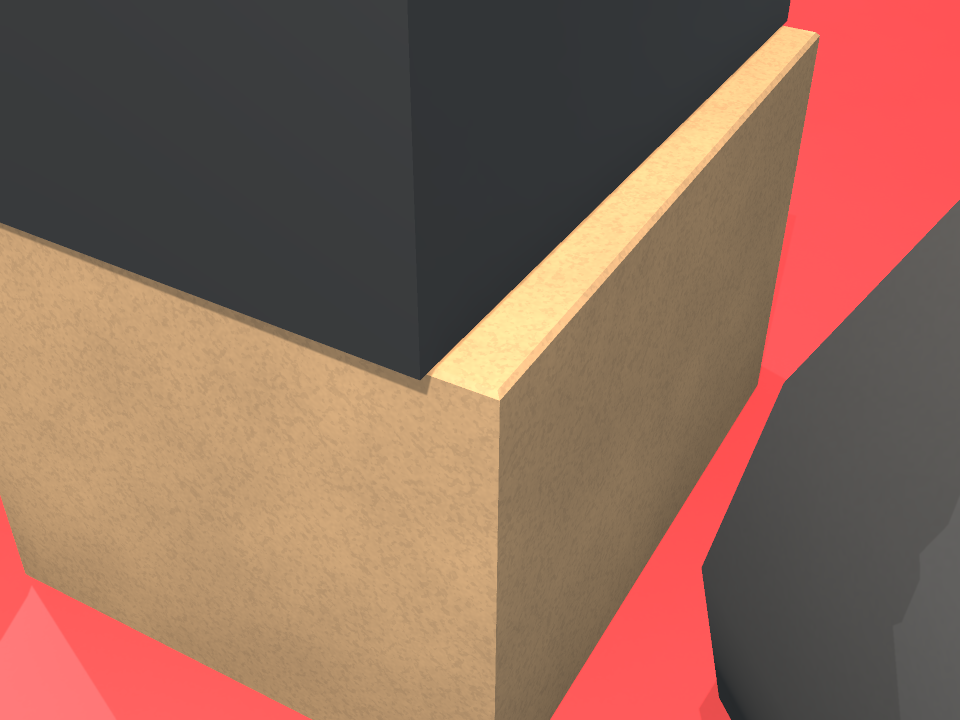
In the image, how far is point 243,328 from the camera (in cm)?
17.1

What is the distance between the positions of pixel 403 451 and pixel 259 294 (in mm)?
29

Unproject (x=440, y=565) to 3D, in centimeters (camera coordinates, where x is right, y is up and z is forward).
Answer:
(-0.6, -3.0, 17.7)

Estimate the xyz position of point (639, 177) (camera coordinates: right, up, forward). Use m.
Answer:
(0.026, 0.029, 0.197)

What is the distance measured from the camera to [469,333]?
0.163 m

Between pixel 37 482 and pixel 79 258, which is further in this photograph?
pixel 37 482

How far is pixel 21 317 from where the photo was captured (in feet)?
0.649

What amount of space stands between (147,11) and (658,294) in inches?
3.68

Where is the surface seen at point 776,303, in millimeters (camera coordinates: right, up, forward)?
(80, 15, 329)

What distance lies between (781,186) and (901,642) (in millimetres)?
173

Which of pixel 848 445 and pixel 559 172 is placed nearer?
pixel 848 445

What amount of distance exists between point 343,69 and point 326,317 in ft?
0.116

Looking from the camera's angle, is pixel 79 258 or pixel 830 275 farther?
pixel 830 275

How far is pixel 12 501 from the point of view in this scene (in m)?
0.235

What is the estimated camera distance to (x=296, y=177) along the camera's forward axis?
0.145 meters

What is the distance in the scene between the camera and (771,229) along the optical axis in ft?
0.853

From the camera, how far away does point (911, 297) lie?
10.4 centimetres

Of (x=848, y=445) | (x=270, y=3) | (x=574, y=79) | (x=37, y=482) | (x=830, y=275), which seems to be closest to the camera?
(x=848, y=445)

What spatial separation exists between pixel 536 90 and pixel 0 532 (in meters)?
0.166

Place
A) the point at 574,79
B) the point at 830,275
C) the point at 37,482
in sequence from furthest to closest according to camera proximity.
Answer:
the point at 830,275 → the point at 37,482 → the point at 574,79

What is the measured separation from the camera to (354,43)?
0.130 meters

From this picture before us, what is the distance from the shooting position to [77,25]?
0.496 ft

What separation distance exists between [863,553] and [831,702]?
1.4cm
